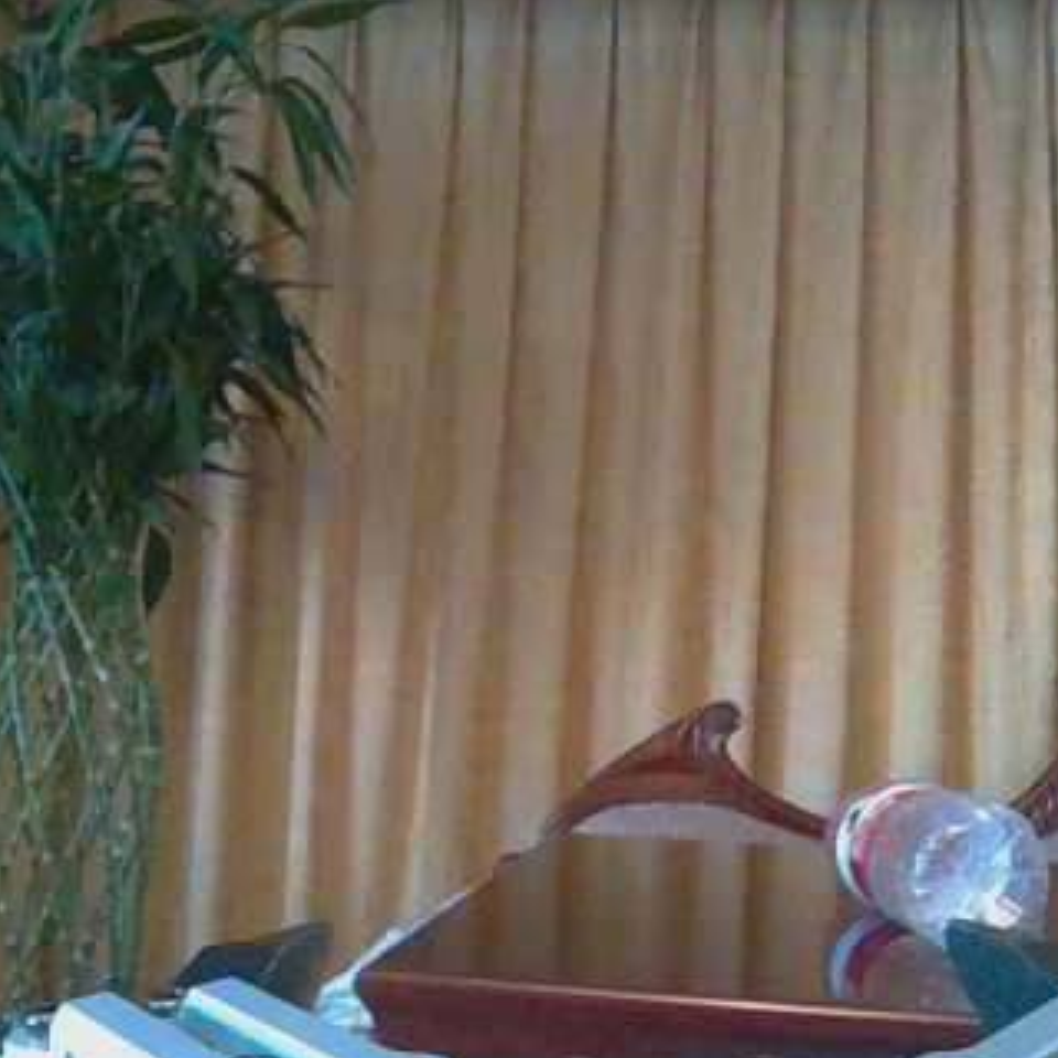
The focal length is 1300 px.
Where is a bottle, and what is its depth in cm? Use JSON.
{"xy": [927, 857], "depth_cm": 54.6}
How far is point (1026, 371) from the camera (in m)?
2.517
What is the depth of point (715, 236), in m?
2.600
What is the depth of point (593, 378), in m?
2.612
